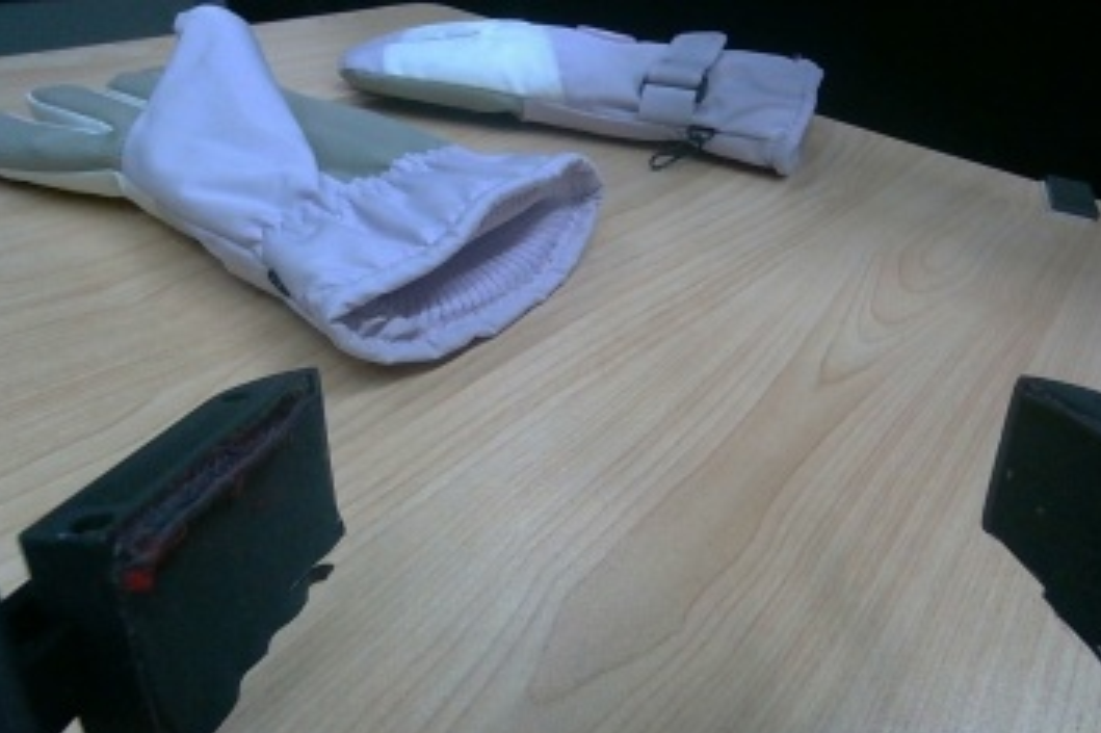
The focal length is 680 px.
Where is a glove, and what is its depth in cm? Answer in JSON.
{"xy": [584, 79], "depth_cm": 32.9}
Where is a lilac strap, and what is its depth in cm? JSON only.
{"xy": [675, 76], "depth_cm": 32.1}
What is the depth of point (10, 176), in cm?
25.7
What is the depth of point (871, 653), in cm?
13.8
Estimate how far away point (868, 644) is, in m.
0.140
